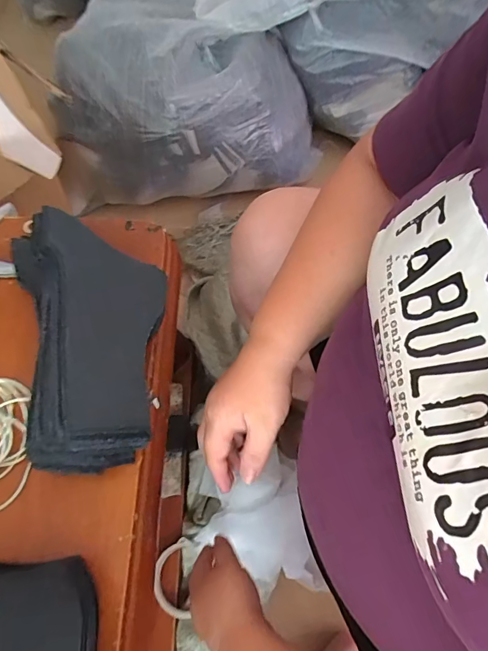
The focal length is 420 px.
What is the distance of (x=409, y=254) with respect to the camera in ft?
0.78

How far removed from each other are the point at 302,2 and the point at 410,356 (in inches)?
29.89

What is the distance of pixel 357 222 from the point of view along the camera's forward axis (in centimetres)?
35.4

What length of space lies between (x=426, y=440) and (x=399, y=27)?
877 mm

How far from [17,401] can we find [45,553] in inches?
4.86

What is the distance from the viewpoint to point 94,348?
349 millimetres

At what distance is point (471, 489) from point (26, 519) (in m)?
0.31

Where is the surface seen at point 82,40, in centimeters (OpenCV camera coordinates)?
(-30.1, -53.1, 76.7)

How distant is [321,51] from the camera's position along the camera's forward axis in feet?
2.75

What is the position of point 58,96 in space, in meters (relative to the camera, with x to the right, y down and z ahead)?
(-0.319, -0.394, 0.711)

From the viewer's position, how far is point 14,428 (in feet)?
1.15

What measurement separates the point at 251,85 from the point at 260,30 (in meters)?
0.11

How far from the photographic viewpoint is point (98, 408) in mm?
324

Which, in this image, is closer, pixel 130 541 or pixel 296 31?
pixel 130 541

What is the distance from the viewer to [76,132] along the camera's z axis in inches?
31.00

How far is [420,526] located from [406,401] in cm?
5.7

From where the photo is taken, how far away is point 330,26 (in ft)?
2.66

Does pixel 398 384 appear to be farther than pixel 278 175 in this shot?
No

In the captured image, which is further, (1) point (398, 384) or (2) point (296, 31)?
(2) point (296, 31)

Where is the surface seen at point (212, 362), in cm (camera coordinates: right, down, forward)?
(-5.3, 6.0, 69.0)

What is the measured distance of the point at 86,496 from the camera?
0.33 meters

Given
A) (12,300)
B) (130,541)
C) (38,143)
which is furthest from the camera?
(38,143)

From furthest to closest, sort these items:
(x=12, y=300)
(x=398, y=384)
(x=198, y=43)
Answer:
(x=198, y=43) > (x=12, y=300) > (x=398, y=384)
